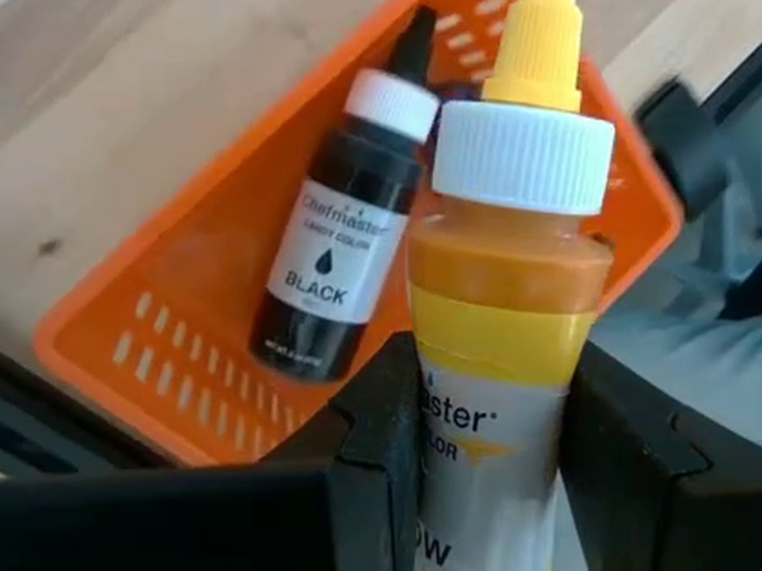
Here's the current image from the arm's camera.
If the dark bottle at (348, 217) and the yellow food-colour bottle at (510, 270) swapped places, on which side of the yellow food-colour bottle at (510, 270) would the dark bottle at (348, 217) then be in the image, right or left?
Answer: Right.
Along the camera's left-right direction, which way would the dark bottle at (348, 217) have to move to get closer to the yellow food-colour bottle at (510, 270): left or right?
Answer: Right.
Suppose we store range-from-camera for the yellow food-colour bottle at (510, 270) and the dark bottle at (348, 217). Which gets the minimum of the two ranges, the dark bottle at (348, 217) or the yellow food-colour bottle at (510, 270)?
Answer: The yellow food-colour bottle.
